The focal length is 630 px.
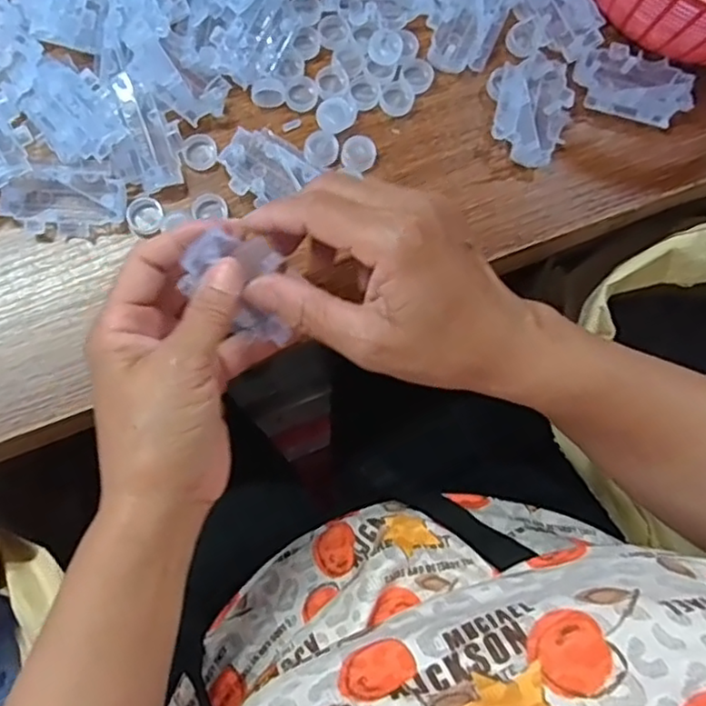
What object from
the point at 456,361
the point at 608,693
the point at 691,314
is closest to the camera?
the point at 608,693

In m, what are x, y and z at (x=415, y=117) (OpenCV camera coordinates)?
(0.037, -0.146, 0.385)

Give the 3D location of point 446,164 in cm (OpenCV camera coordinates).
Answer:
(5.5, -11.5, 38.2)

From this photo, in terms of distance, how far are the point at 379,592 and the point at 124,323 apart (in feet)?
0.61

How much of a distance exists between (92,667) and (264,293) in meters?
0.17

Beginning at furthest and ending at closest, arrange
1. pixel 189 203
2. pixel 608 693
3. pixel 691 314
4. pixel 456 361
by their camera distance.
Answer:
pixel 691 314 → pixel 189 203 → pixel 456 361 → pixel 608 693

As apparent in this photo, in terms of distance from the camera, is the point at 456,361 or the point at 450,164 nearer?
the point at 456,361

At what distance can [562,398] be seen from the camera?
0.30m

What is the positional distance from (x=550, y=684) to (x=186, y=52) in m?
0.35

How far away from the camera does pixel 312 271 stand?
330 millimetres

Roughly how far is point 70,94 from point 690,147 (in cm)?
37.3

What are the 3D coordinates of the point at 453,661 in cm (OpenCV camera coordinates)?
(3.7, 11.7, 26.2)

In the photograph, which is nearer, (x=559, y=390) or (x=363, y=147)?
(x=559, y=390)

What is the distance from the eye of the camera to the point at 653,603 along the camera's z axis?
261mm

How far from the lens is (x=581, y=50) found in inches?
15.83

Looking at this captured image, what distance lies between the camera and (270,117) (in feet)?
1.23

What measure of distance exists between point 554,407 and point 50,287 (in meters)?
0.27

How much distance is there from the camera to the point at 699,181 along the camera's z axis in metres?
0.41

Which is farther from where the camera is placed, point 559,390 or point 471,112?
point 471,112

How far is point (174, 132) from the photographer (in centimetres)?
34.2

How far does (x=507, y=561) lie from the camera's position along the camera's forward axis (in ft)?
1.23

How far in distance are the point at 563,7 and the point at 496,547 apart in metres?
0.33

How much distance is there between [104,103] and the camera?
1.091 feet
